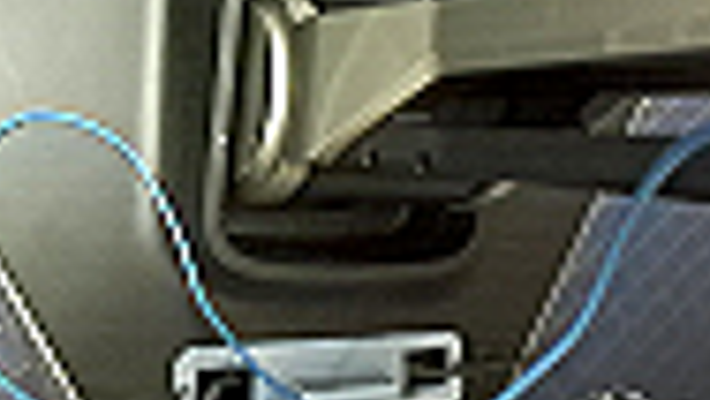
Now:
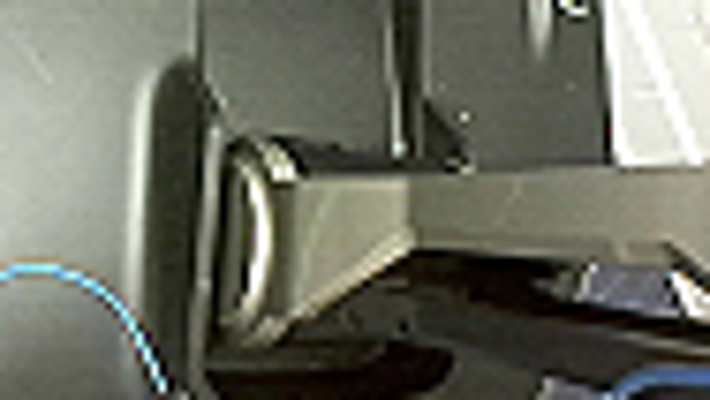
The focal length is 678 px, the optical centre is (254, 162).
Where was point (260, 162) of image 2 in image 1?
[283, 11]
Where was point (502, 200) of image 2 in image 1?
[538, 4]
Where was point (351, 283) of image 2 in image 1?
[373, 115]
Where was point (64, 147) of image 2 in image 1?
out of view
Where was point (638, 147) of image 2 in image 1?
hidden
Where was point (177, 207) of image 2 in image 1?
[195, 58]
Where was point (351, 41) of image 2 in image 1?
out of view
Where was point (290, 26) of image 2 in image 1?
out of view
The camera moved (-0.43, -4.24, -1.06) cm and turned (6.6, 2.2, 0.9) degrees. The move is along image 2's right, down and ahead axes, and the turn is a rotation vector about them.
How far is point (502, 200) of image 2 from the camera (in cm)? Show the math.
Match in image 1: (538, 4)
Lens distortion: small
With the camera's turn undone = (538, 4) rotated by (-6.6, -2.2, -0.9) degrees = (501, 82)
Shift in y = 82 - 200 = -118 px
Pixels from centre = 82 - 162 = -80 px
Depth = (focal length × move down - pixels from centre × move ahead) / shift = (678 × (-4.24) - (-80) × (-1.06)) / (-118) = (-2874.72 - 84.8) / (-118) = -2959.52 / (-118) = 25.1 cm
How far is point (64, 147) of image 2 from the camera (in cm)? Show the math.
Match in image 1: out of view, so can't triangulate
Estimated depth ≈ 41.2 cm
